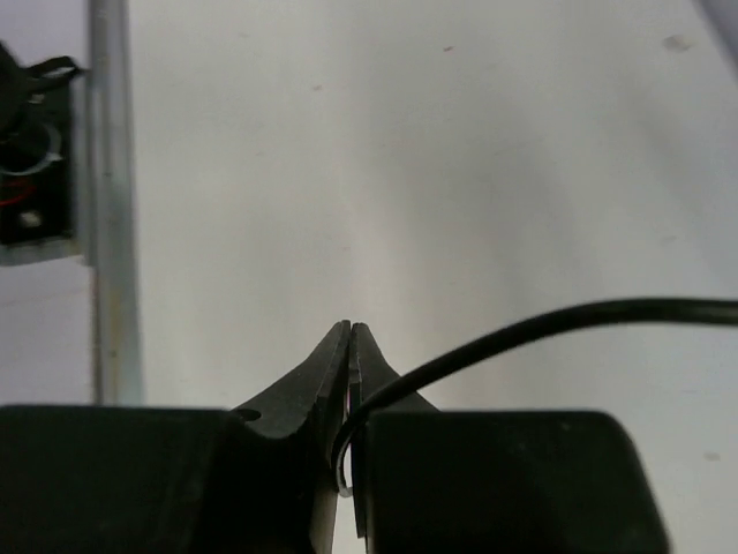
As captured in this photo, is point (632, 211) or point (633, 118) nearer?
point (632, 211)

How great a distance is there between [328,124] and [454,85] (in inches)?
5.88

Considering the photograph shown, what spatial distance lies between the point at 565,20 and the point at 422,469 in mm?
641

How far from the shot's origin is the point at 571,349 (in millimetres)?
409

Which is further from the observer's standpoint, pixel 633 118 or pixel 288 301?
pixel 633 118

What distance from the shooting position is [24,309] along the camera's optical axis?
1.388 ft

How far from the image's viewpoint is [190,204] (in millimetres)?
457

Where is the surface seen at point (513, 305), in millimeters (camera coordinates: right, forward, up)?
(135, 423, -20)

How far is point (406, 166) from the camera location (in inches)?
18.51

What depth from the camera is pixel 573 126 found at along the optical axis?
0.485m

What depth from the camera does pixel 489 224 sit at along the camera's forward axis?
1.474 ft

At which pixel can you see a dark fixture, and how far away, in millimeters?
[35, 151], 439 millimeters

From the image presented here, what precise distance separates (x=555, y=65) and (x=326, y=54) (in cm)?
26.2

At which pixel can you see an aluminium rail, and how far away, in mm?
(110, 196), 462 mm

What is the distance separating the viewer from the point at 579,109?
0.493m

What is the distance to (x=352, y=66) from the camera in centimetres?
51.2

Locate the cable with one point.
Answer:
(554, 324)

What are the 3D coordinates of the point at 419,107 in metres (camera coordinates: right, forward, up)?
(0.055, 0.494, 0.193)

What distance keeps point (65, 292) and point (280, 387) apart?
0.434 meters
